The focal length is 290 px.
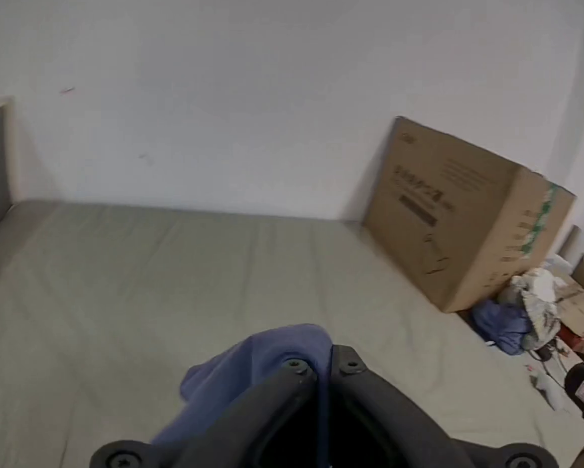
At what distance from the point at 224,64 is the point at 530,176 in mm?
987

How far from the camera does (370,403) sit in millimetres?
69

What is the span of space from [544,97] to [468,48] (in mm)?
823

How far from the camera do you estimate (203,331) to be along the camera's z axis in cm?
56.9

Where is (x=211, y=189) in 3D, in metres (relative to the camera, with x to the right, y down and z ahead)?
(-0.301, -0.164, 1.030)

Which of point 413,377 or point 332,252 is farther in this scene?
point 332,252

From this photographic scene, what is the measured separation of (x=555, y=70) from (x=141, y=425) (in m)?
2.45

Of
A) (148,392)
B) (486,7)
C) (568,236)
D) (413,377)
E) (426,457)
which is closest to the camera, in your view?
(426,457)

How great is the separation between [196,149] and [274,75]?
1.219 ft

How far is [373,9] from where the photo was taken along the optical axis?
2.624 feet

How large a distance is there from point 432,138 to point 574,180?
2.13m

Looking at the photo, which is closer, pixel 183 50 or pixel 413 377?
pixel 413 377

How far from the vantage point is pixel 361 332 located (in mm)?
653

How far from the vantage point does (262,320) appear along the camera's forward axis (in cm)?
63.5

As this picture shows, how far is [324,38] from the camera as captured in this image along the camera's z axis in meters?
0.83

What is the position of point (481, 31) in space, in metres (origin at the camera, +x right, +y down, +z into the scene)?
(0.854, -0.947, 0.891)

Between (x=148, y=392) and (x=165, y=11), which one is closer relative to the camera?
(x=148, y=392)

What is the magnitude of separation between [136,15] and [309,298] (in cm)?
102.8

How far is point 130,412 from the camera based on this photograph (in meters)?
0.37

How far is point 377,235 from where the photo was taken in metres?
1.16

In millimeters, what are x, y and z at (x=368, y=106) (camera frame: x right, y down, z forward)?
(291, -498, 1009)

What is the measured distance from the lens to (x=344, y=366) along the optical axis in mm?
89

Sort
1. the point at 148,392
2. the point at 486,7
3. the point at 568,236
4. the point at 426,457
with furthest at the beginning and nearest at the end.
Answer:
1. the point at 568,236
2. the point at 486,7
3. the point at 148,392
4. the point at 426,457
